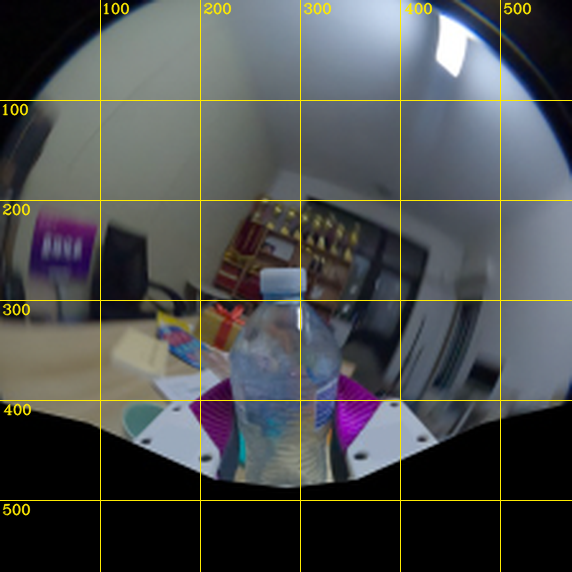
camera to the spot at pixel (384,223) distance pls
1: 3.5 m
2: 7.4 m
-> 1
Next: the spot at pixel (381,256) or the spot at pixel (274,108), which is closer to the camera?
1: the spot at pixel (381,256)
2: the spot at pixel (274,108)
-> 2
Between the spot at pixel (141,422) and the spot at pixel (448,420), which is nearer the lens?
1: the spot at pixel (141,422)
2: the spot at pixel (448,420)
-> 1
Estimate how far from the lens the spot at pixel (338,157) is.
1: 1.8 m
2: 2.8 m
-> 2
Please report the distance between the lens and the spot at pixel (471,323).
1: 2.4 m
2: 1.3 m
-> 1
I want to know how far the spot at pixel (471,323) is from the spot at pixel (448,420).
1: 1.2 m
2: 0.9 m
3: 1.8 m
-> 3
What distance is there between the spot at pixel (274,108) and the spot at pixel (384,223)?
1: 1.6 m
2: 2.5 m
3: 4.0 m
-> 2
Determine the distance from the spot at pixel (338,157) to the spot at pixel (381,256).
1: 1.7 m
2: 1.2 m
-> 1
